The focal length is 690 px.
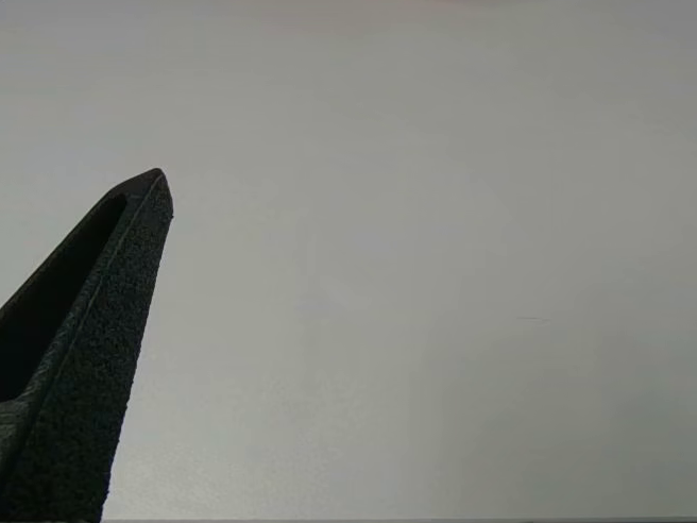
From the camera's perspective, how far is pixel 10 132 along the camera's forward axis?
1.180ft

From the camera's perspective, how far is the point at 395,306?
0.27 m

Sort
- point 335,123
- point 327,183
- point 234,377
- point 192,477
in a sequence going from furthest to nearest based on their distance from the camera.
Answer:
1. point 335,123
2. point 327,183
3. point 234,377
4. point 192,477

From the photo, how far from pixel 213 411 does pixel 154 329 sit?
0.151ft

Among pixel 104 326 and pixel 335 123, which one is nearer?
pixel 104 326

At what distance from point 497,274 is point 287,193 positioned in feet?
0.34

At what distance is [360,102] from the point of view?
0.36 m

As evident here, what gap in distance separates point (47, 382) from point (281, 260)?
0.697ft

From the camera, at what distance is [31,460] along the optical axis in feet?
0.25

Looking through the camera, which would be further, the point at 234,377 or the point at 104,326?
the point at 234,377

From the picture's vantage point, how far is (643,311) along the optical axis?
262mm

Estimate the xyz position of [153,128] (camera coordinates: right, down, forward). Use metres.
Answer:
(-0.100, -0.069, 0.356)

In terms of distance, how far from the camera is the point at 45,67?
1.305 ft

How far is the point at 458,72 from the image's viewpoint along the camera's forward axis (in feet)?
1.22

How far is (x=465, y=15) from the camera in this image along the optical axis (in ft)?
1.35

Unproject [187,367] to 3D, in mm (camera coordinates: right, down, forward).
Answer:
(-59, 39, 261)

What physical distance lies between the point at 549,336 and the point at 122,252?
19.5 cm

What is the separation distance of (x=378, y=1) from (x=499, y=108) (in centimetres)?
12.9

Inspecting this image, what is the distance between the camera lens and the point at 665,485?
21.9 cm

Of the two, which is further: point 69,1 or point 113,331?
point 69,1

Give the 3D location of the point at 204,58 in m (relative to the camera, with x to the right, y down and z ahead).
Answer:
(-0.083, -0.117, 0.394)

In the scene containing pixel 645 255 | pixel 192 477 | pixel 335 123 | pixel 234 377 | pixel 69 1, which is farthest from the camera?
pixel 69 1

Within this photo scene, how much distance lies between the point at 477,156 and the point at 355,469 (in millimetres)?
163
